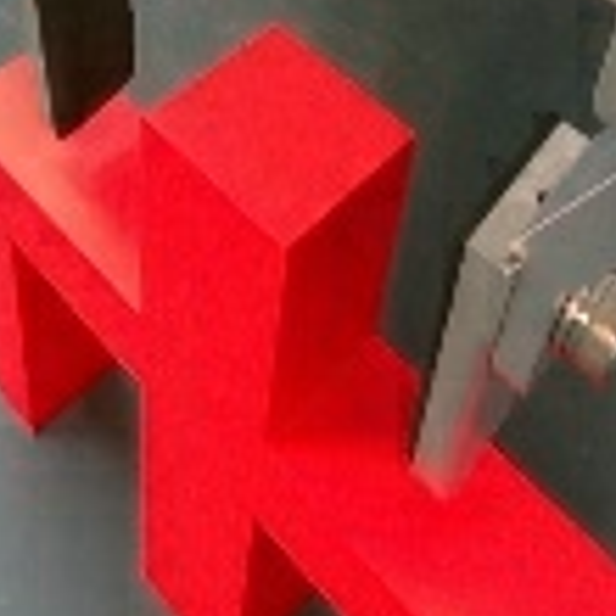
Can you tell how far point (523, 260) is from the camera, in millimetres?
Depth: 116 mm.
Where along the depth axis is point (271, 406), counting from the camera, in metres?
The depth is 0.140 m.
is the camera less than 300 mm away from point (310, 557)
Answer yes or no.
Yes
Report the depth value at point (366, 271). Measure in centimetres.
14.7 cm or so.
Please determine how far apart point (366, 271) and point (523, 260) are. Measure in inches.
Somewhere around 1.4 in.
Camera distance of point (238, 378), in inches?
The depth is 5.6 in.
